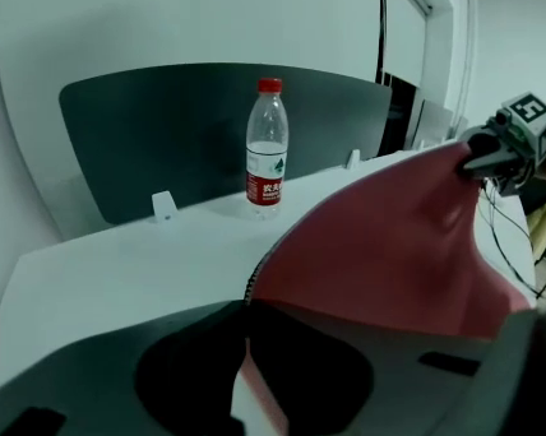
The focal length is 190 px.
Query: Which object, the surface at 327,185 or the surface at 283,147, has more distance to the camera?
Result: the surface at 327,185
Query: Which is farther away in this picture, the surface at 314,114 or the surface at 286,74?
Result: the surface at 314,114
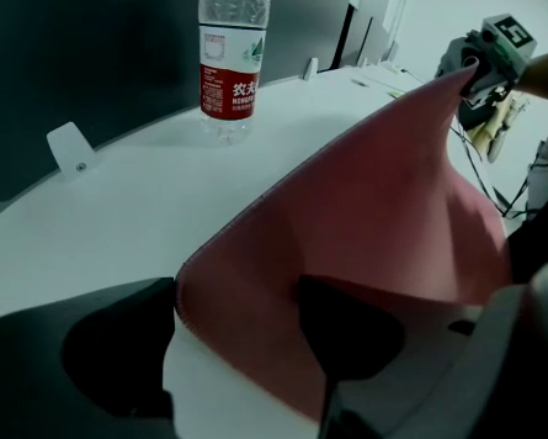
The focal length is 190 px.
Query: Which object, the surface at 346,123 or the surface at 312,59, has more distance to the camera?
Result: the surface at 312,59
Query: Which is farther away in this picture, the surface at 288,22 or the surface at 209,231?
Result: the surface at 288,22
